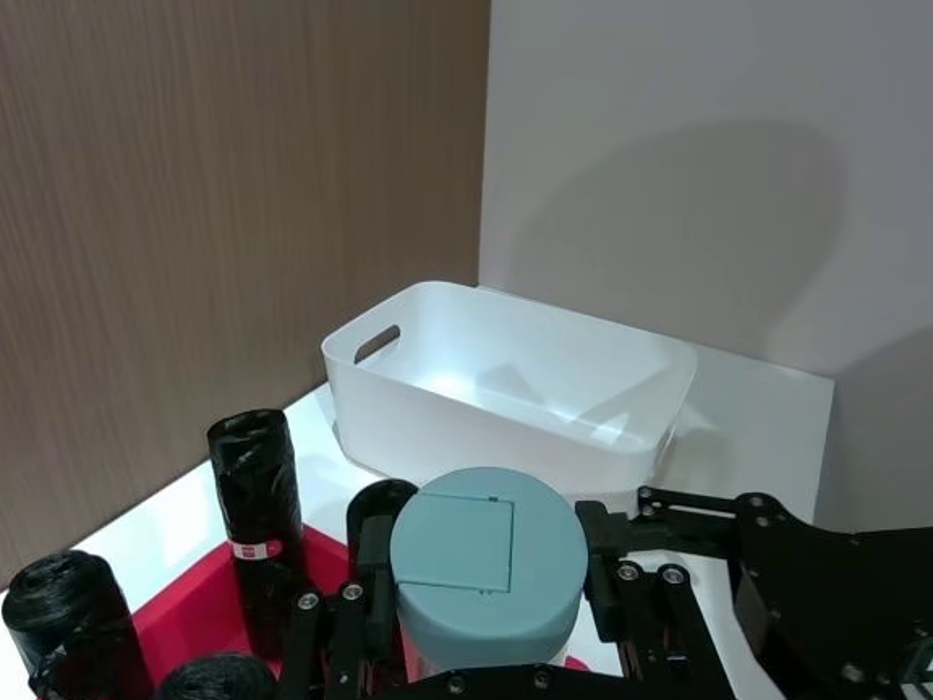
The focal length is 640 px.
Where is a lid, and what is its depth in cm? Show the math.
Pixel: (486, 567)
Edges: (393, 573), (587, 561)
Span in pixels = √((587 - 393)² + (573 - 561)²) = 194 px
Physical span ≈ 4.9 cm
Depth = focal length × physical span / span in pixels = 640 × 4.9 / 194 = 16.2 cm
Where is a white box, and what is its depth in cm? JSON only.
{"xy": [506, 391], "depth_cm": 69.5}
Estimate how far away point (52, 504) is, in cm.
47.8
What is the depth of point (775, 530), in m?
0.23
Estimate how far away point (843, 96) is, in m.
0.63
